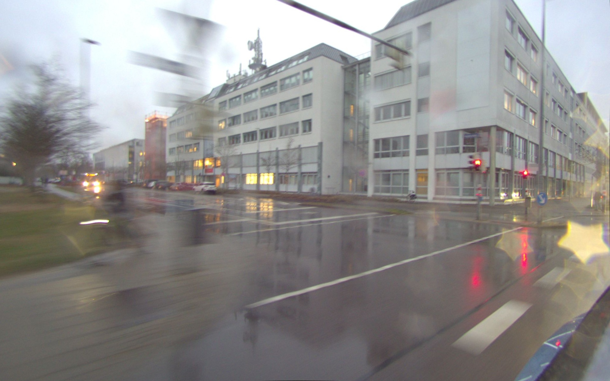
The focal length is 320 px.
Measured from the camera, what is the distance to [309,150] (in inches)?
1752

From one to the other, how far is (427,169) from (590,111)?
58.9m

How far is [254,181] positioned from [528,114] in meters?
39.5

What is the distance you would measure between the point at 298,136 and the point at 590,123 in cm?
6579

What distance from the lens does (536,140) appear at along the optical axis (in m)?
36.4

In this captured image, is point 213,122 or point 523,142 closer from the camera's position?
point 523,142

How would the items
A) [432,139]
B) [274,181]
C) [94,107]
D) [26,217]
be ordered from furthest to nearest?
1. [274,181]
2. [432,139]
3. [94,107]
4. [26,217]

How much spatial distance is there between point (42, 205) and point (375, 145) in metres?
30.2

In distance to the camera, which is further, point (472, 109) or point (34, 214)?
point (472, 109)

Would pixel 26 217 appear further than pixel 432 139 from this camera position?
No

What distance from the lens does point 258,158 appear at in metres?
53.7

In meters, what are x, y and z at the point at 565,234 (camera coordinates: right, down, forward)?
(10.85, 1.88, 12.94)

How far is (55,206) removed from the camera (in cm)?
1769

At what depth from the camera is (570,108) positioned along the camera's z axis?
167 feet

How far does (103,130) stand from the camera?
2080cm

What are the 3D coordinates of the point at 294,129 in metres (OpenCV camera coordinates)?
(-0.95, -8.26, 47.01)

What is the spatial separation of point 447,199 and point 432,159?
414 centimetres

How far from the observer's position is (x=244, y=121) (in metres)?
57.5

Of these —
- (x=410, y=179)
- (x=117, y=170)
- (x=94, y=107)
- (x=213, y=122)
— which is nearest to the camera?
(x=117, y=170)

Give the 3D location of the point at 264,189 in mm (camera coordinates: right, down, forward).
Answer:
(-6170, 430, 52962)

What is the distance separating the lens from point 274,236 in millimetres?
9697

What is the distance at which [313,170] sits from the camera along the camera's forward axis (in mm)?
43992

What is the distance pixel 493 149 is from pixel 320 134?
70.1ft
